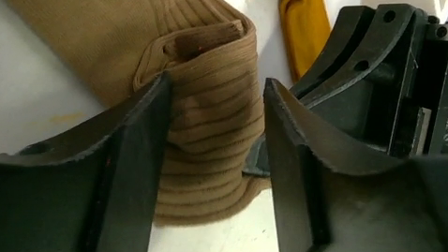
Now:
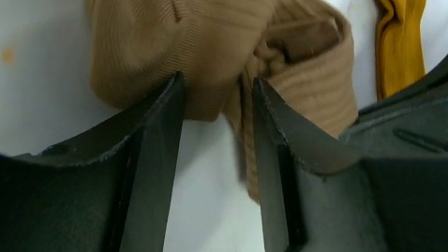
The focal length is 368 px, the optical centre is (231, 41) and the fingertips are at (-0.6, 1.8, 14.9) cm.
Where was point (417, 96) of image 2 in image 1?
[314, 89]
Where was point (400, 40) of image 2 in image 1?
[305, 15]
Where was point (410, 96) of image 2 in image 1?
[308, 90]
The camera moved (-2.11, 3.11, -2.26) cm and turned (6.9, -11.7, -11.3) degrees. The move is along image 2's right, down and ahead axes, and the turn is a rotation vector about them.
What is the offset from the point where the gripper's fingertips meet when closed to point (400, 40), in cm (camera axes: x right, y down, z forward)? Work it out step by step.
Match in image 1: (305, 15)
Lens distortion: small
Without the rotation = (305, 15) rotated by (-6.9, 11.7, 11.3) degrees = (387, 83)
Parallax in y = 83 - 40 = 43 px
Pixels from centre = 83 - 41 = 42 px
Depth = (focal length * move down - pixels from centre * move ahead) / parallax = (368 * 3.11 - 42 * (-2.26)) / 43 = (1144.48 - (-94.92)) / 43 = 1239.4 / 43 = 28.8 cm
Right of the camera ≈ 13.4 cm
Down from the camera ≈ -0.1 cm
Offset = (right, down, depth) - fingertips = (13.4, -0.1, 28.8) - (-0.6, 1.8, 14.9) = (14.0, -1.9, 13.9) cm
Between the fingers? no
